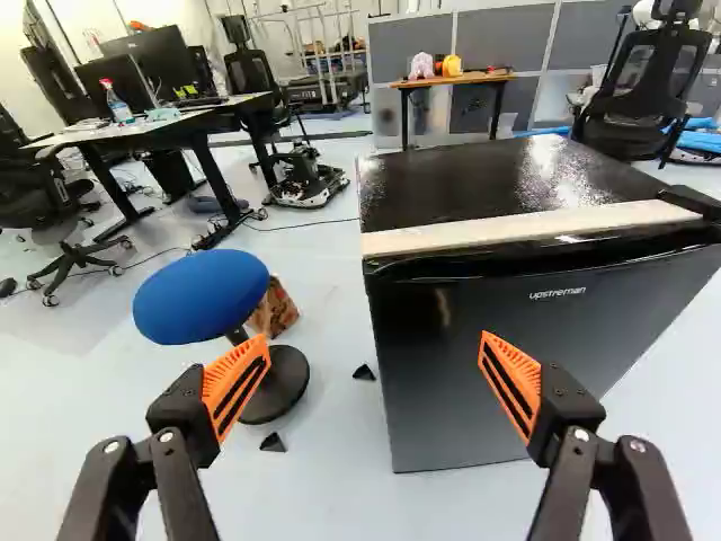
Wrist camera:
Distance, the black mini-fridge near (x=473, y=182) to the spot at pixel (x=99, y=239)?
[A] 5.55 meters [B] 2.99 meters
B
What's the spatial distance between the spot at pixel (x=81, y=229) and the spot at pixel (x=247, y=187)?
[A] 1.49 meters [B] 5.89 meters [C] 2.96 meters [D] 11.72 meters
A
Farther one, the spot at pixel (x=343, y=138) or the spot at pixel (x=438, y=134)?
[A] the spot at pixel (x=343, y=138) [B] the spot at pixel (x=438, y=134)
A
